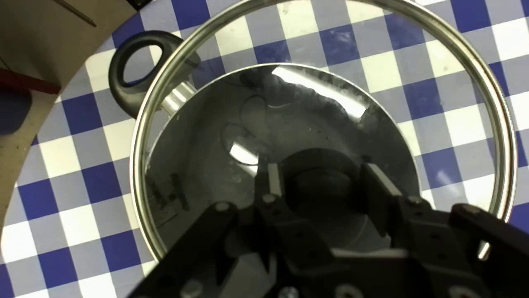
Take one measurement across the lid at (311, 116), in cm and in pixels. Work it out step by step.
True size ≈ 23.0 cm
Edges: (134, 136), (503, 96)
Size in the image = √((503 - 134)² + (136 - 96)²) = 371 px
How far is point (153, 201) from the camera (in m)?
0.21
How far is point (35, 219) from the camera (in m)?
0.37
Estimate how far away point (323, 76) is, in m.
0.21
